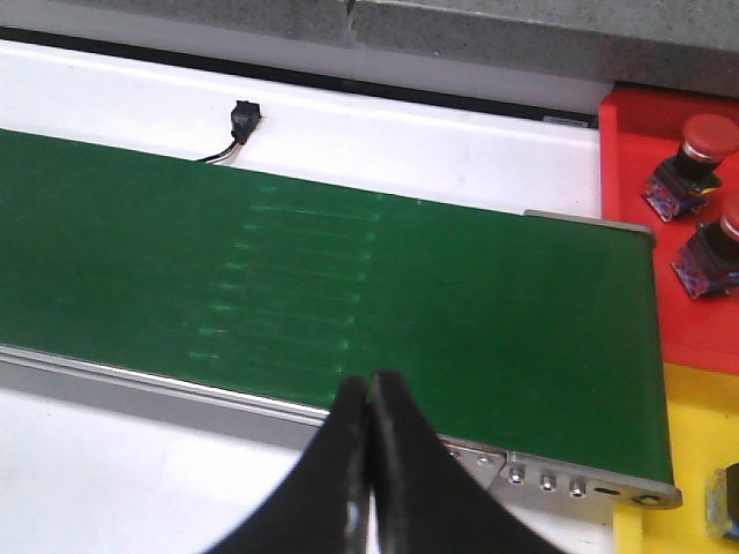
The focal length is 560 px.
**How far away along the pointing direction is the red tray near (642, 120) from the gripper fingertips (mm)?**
386 mm

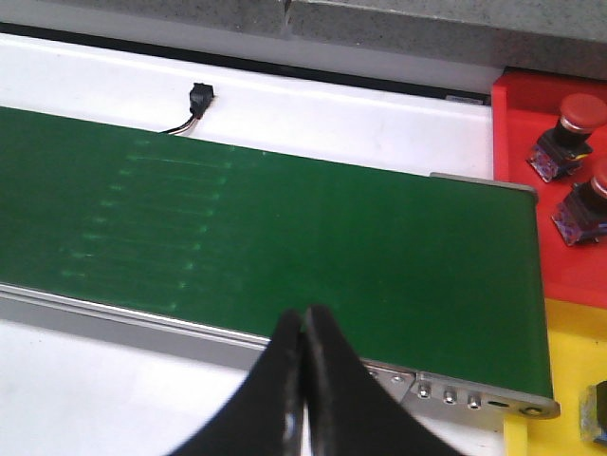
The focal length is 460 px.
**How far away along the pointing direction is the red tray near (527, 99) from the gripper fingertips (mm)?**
386 mm

